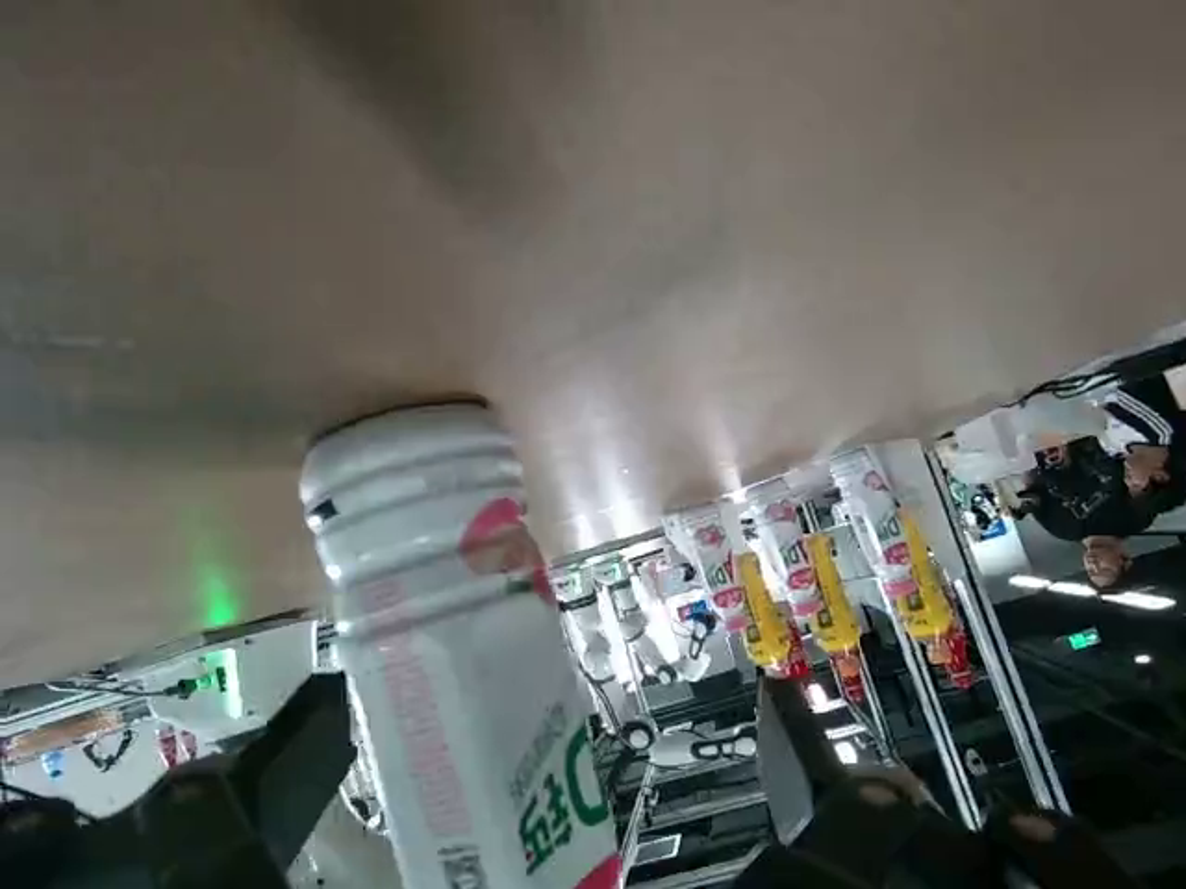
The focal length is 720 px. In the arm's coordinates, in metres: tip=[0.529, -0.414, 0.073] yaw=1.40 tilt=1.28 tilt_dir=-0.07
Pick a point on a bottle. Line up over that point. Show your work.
Bottle: at (471, 708)
Where the gripper would land: (458, 351)
Offset right in the picture ≈ -0.025 m
Offset up in the picture ≈ -0.029 m
Picture right, in the arm's axes = (cos(yaw), sin(yaw)) = (cos(1.40), sin(1.40)) = (0.170, 0.985)
Picture up, in the arm's axes = (-sin(yaw), cos(yaw)) = (-0.985, 0.170)
Move = offset right * picture right + offset up * picture up = -0.025 * (0.170, 0.985) + (-0.029) * (-0.985, 0.170) = (0.024, -0.030) m
Target = tip + move = (0.529, -0.414) + (0.024, -0.030) = (0.553, -0.444) m
Distance to move = sqrt(0.024^2 + (-0.030)^2) = 0.038 m
Lined up to begin with (within 0.02 m)? 0.038 >= 0.02, so no
